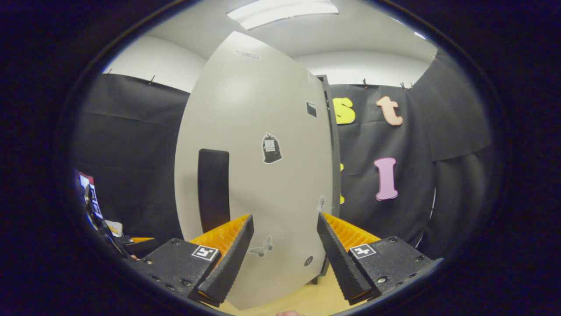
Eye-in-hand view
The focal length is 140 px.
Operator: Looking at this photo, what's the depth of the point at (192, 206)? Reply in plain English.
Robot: Its depth is about 134 millimeters.
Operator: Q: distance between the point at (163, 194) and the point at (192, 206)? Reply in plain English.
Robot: Looks like 1052 millimeters.
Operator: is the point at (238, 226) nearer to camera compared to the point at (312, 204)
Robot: Yes
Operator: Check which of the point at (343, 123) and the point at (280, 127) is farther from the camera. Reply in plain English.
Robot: The more distant is the point at (343, 123).
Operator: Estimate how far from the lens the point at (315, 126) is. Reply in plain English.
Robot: Roughly 337 millimeters from the viewpoint.
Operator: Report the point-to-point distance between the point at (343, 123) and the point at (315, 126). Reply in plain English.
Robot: Around 688 millimeters, point to point.
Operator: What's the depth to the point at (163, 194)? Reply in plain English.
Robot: Depth: 771 millimeters.
